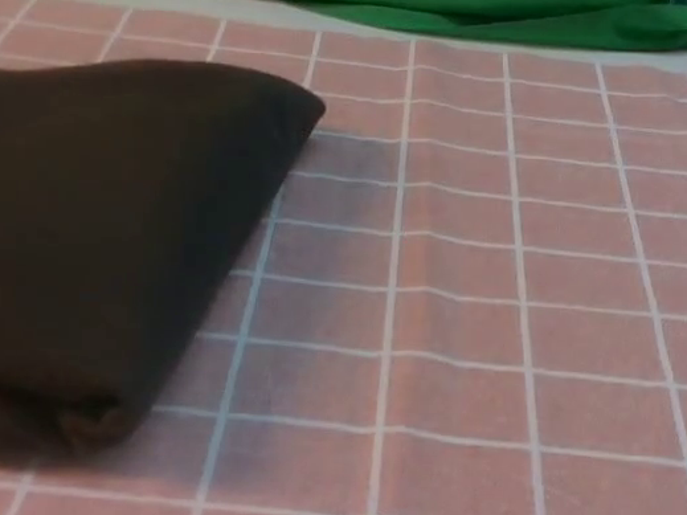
point (556, 233) observed depth ... 0.477 m
point (23, 209)–point (556, 233) distance ... 0.202 m
point (119, 220) depth estimate ... 0.412 m
farther item, point (102, 498) vs point (418, 170) ... Point (418, 170)
Euclidean point (119, 220)–point (418, 170) ... 0.150 m
which farther point (629, 493) or point (23, 209) ... Point (23, 209)
point (40, 298) distance to camera ... 0.372 m
